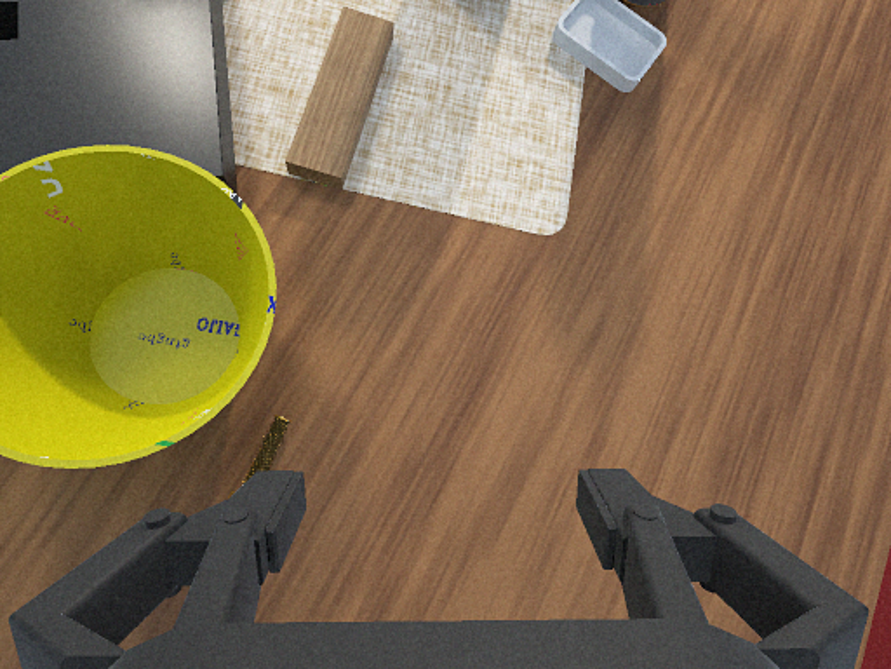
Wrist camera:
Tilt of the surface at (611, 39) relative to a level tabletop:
0°
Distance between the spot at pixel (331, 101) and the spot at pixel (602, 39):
0.191 m
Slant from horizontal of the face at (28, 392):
68°
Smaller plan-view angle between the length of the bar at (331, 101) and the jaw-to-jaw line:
76°
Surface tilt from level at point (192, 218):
68°
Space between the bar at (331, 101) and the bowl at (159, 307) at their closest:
0.062 m
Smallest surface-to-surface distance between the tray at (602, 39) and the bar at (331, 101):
0.107 m
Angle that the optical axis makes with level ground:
74°
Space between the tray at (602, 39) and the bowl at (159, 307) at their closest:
0.244 m
